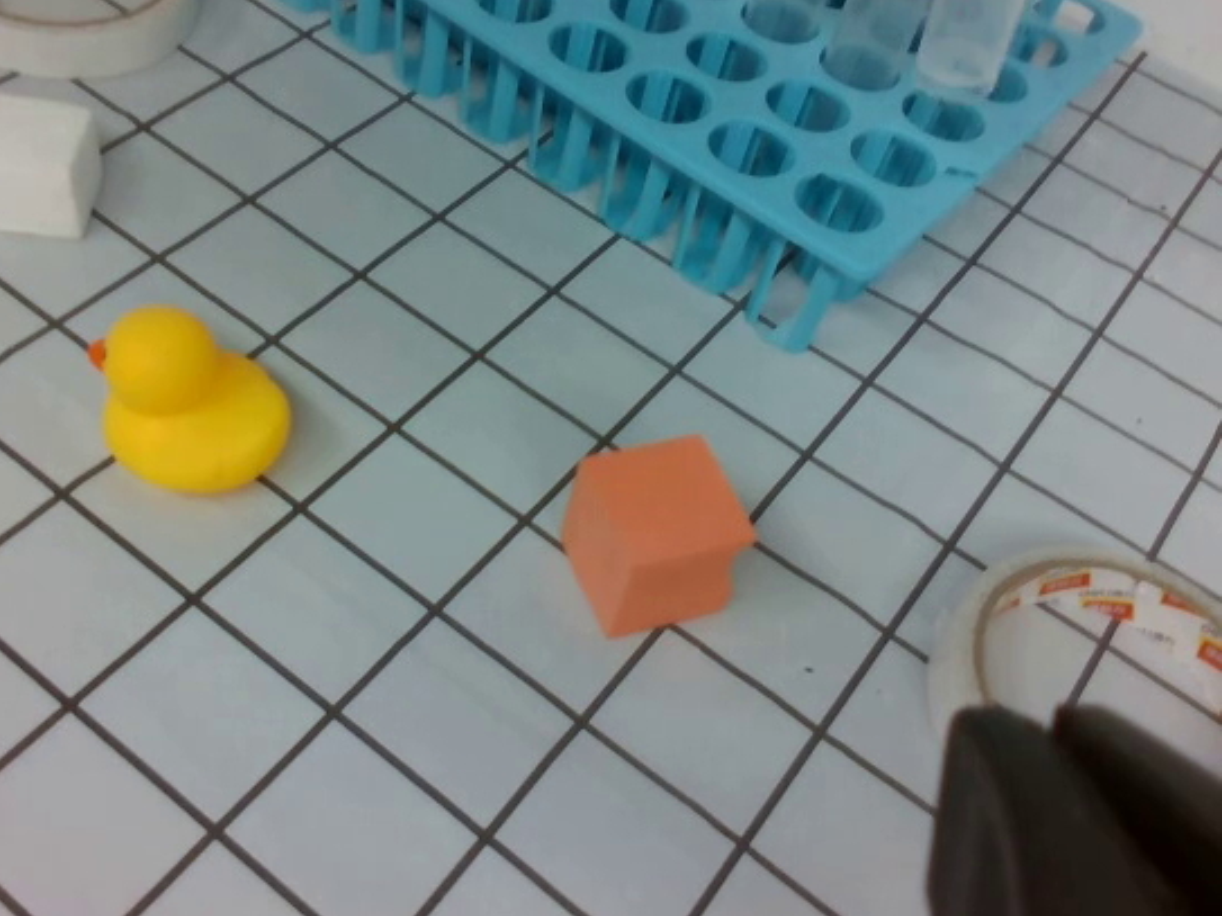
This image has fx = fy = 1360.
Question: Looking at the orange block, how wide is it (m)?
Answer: 0.050 m

